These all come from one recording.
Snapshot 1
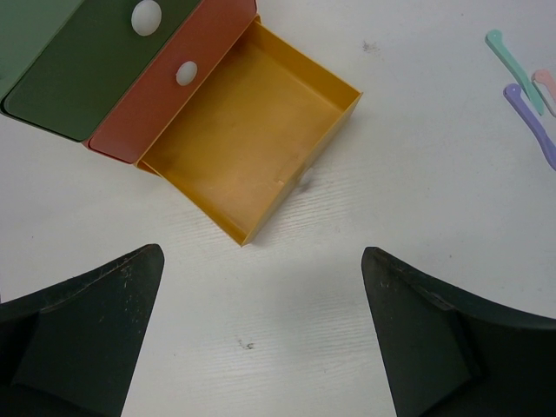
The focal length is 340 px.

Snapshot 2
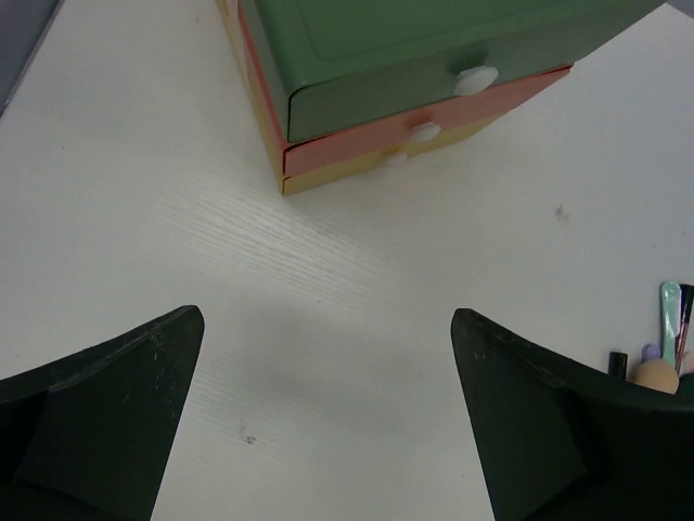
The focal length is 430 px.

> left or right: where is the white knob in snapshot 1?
left
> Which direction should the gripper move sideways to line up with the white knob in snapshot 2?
right
